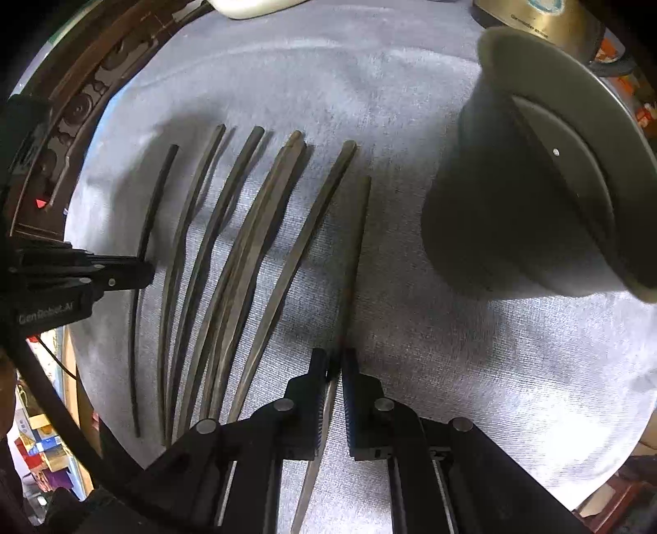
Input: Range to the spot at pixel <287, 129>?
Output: Somewhere near 0.13 m.
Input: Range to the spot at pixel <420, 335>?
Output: Somewhere near 0.11 m.
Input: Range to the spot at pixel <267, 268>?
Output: Somewhere near 0.12 m.
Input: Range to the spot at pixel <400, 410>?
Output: Somewhere near 0.07 m.
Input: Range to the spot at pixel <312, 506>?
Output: Somewhere near 0.11 m.
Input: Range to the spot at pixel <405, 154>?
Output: Somewhere near 0.11 m.
